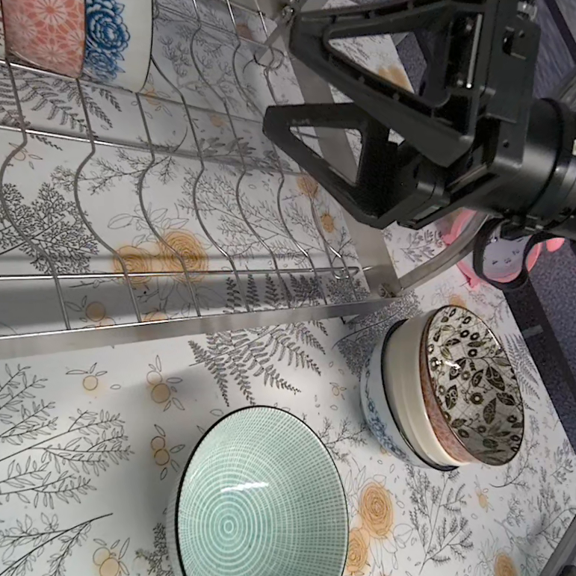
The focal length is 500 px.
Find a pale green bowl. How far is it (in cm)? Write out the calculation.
Pixel: (258, 518)
Edges: (177, 487), (343, 563)
Size in pixels = sqrt((343 - 177)^2 + (563 - 487)^2) = 183 px
Real size ≈ 10.5 cm
Distance from the camera = focal length * real size / size in pixels = 500 * 10.5 / 183 = 28.7 cm
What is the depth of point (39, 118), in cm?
32.8
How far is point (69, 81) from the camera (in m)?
0.353
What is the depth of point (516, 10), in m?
0.192
